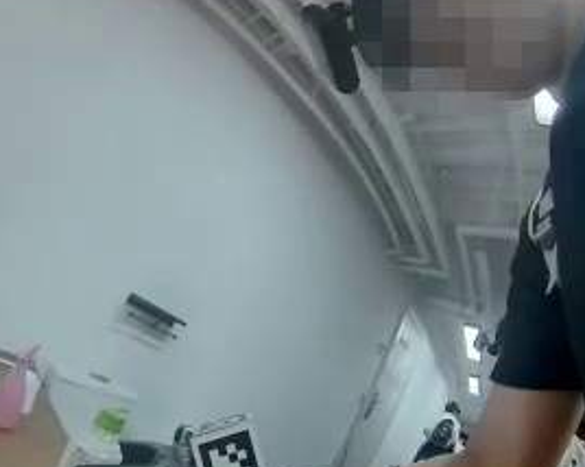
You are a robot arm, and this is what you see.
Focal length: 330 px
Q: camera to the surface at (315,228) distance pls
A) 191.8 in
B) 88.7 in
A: B)
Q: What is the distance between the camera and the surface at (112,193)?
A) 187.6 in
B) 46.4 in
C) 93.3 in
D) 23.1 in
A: B)
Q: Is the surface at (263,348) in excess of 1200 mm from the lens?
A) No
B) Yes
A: B)
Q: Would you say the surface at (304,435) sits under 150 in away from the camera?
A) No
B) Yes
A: B)
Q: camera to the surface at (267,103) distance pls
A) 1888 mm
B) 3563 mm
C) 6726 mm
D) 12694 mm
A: A)
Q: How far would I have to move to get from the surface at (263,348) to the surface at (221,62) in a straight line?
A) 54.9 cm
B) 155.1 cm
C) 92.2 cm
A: B)
